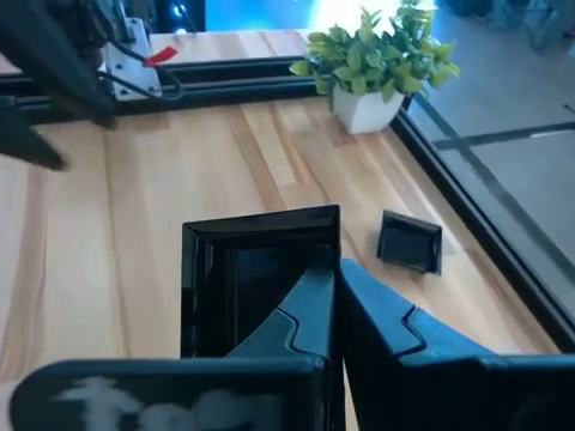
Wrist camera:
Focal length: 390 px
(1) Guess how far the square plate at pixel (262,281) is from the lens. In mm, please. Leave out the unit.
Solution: 128
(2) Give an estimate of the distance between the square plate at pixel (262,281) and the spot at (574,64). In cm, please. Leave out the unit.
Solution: 348.8
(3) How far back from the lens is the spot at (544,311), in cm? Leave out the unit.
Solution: 34.7
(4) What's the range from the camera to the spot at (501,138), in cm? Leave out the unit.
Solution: 199.5
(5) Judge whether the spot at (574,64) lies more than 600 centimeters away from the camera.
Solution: no
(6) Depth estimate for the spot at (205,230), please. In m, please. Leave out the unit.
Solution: 0.128
